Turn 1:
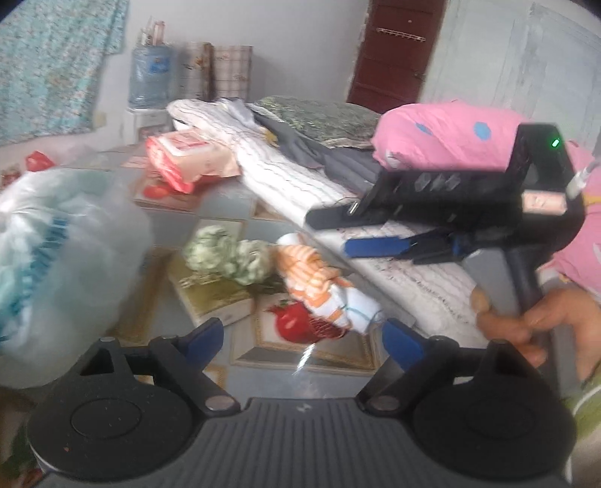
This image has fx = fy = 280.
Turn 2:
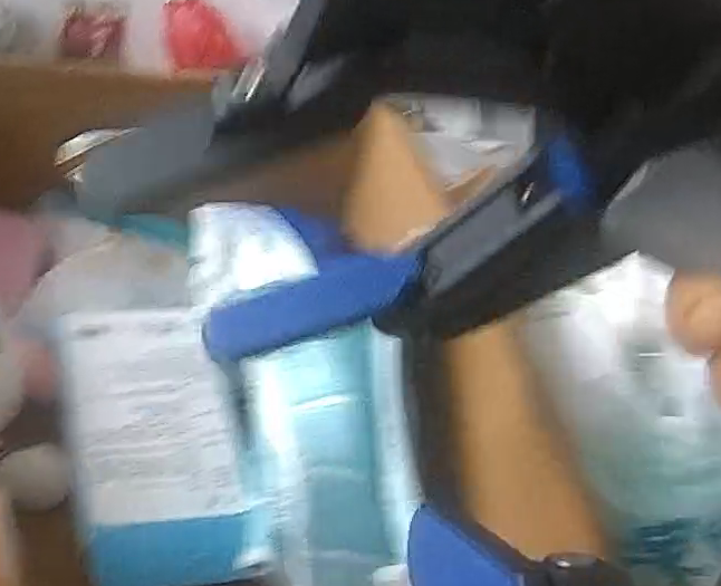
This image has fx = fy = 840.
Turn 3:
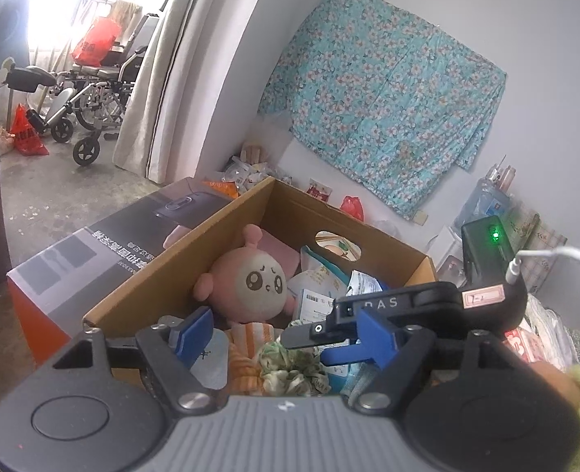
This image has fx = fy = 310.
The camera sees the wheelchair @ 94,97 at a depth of 120.1 centimetres.
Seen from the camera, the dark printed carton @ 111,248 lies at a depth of 42.3 centimetres.
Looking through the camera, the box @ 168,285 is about 24.9 centimetres away.
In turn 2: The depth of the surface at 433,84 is 14.6 centimetres.
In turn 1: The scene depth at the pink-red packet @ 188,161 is 38.6 centimetres.
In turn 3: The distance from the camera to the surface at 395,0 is 144.3 centimetres.
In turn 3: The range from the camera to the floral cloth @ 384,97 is 169.4 centimetres.
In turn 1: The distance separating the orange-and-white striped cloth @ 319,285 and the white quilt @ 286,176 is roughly 20.3 centimetres.
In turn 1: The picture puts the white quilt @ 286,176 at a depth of 38.8 centimetres.
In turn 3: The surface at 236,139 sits 183.2 centimetres from the camera.
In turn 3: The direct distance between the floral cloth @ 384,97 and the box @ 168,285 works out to 183.5 centimetres.
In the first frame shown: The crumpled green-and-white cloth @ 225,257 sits 22.4 centimetres from the camera.
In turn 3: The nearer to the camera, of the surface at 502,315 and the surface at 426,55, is the surface at 502,315.
